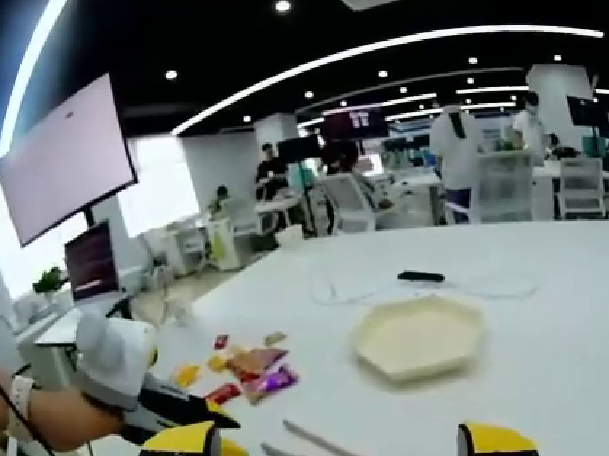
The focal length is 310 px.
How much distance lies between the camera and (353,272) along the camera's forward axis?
83.5cm

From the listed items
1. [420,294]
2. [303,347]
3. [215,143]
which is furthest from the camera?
[215,143]

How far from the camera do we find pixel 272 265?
112.8 cm

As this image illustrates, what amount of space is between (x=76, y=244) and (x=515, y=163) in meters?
2.152

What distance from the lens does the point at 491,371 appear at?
0.322 m

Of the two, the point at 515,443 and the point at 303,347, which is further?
the point at 303,347

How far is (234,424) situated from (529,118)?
437.5 cm

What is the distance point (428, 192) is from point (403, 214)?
1.997ft

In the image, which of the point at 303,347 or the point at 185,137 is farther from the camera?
the point at 185,137

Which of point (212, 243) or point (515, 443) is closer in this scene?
point (515, 443)

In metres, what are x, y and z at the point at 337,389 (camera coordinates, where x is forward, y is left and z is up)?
(0.384, -0.044, -0.224)

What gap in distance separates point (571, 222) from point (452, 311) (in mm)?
788

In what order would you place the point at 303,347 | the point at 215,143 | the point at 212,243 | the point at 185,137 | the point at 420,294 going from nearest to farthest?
the point at 303,347 → the point at 420,294 → the point at 212,243 → the point at 185,137 → the point at 215,143

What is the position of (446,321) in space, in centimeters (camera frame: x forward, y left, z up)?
(46.5, -24.2, -15.4)

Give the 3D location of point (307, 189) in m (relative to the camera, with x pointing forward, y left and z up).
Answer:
(4.366, -0.035, 0.549)

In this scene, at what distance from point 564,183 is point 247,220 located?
12.199 ft

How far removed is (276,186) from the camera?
5104mm

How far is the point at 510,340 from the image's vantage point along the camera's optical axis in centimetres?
36.7

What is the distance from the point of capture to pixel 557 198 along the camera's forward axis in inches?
82.60

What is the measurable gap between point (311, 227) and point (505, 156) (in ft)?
10.831

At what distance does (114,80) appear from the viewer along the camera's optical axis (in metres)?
0.679

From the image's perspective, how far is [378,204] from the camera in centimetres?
219.1

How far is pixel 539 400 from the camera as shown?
24.0 centimetres
